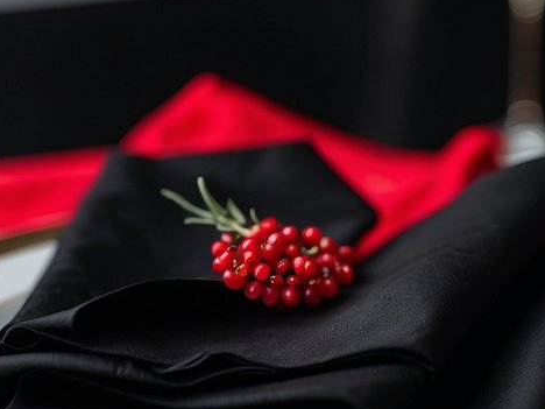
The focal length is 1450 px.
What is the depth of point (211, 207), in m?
0.744
